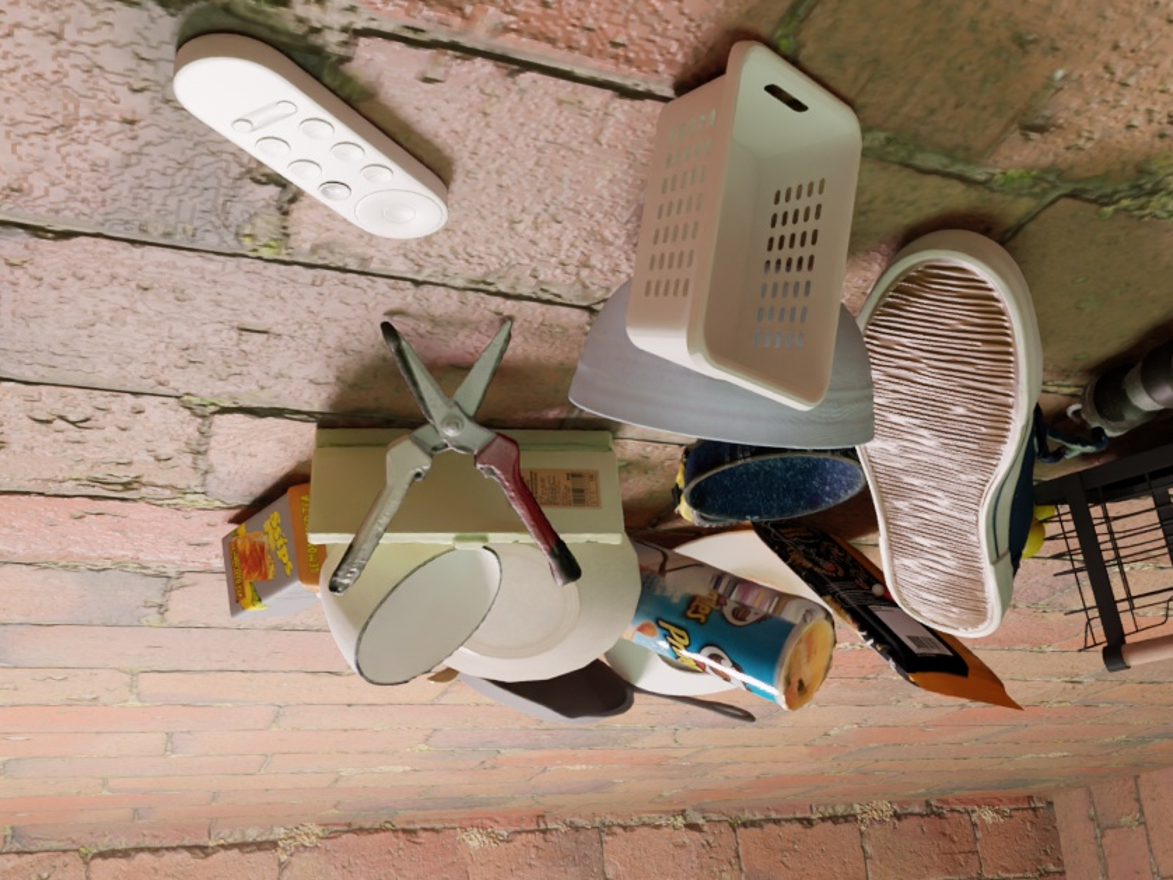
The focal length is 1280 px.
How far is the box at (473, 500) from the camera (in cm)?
80.2
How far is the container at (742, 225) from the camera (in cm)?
51.3
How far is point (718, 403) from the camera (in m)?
0.577
